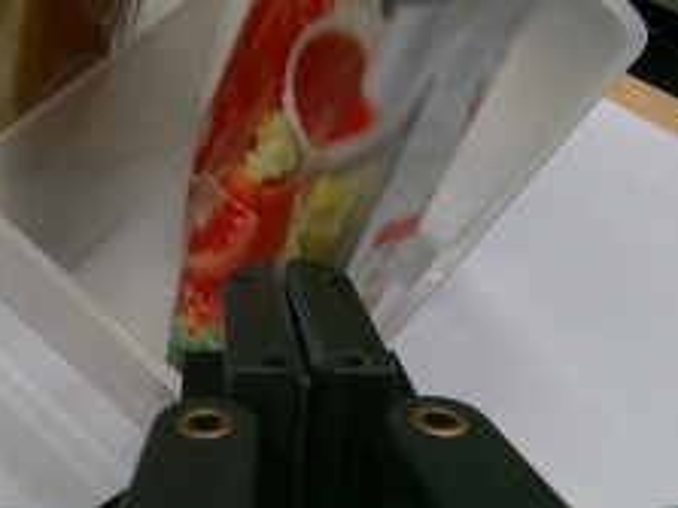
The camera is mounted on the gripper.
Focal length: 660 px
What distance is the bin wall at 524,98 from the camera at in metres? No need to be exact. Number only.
0.20

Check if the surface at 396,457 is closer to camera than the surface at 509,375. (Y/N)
Y

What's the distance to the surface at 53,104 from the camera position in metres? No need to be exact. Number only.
0.14

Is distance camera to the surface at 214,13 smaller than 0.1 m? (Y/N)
N

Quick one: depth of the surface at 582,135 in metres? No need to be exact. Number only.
0.31

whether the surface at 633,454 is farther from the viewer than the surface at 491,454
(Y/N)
Y

